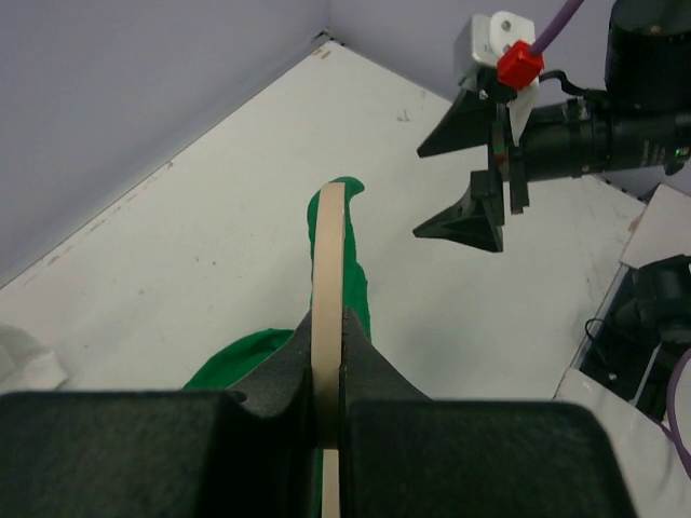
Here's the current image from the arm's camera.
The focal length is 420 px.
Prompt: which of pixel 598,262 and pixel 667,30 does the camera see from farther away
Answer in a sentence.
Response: Ranking pixel 598,262 and pixel 667,30 by depth, the farther comes out as pixel 598,262.

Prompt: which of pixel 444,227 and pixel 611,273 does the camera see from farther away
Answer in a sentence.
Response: Ranking pixel 444,227 and pixel 611,273 by depth, the farther comes out as pixel 611,273.

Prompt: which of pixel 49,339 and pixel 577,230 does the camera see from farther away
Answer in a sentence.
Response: Ranking pixel 49,339 and pixel 577,230 by depth, the farther comes out as pixel 577,230.

